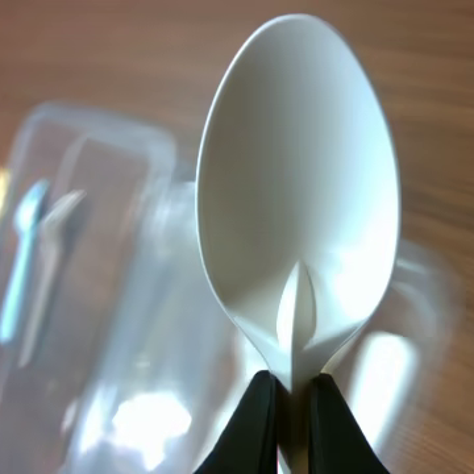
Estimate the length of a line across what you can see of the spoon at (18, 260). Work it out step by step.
Actual span: about 15.3 cm
Endpoints: (1, 342), (34, 185)
Span in pixels = sqrt((34 - 1)^2 + (342 - 185)^2) = 160 px
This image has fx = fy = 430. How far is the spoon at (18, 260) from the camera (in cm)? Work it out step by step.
Depth = focal length * actual span / span in pixels = 430 * 15.3 / 160 = 41.1 cm
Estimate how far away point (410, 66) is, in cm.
25.7
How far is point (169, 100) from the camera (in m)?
0.34
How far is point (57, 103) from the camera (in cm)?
40.8
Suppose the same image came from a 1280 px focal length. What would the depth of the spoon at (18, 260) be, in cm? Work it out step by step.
Depth = focal length * actual span / span in pixels = 1280 * 15.3 / 160 = 122.4 cm
